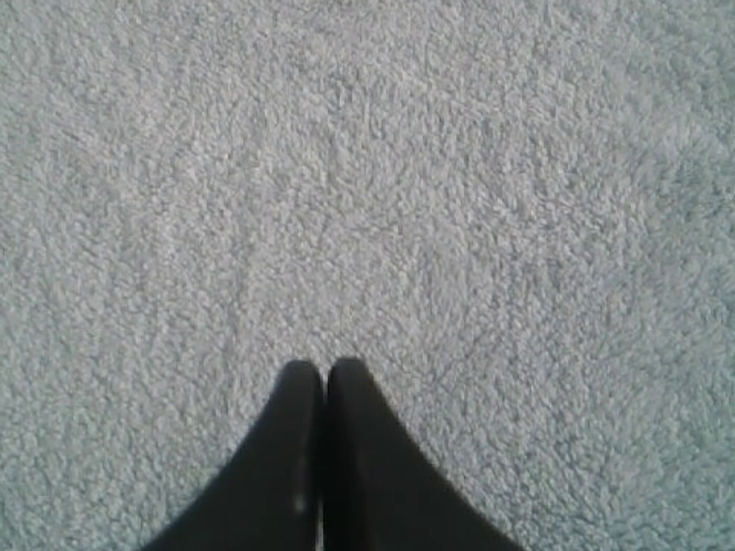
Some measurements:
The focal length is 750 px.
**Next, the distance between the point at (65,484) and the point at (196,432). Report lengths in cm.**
4 centimetres.

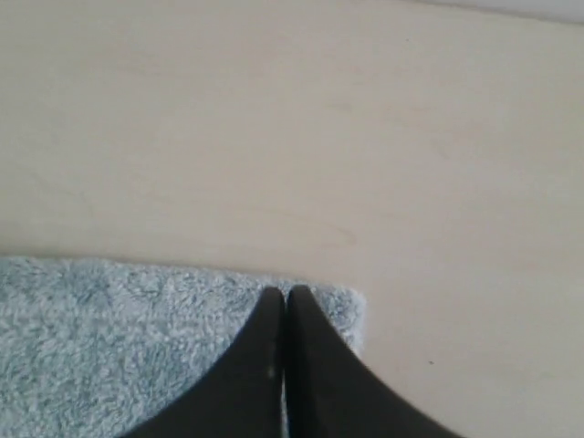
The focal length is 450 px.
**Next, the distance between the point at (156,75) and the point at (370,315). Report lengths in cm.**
13 centimetres.

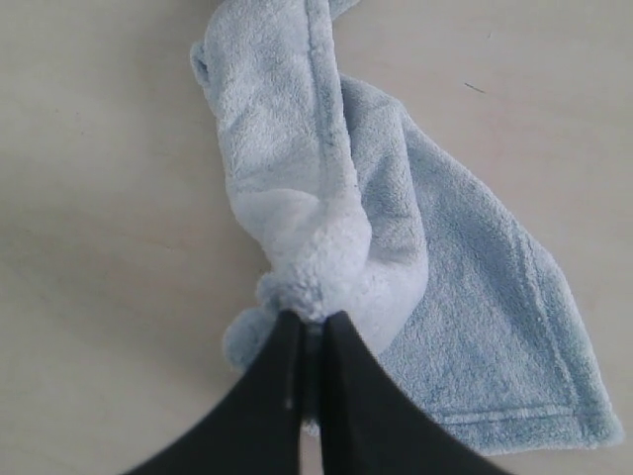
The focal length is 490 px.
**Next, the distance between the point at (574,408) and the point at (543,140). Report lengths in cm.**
19 centimetres.

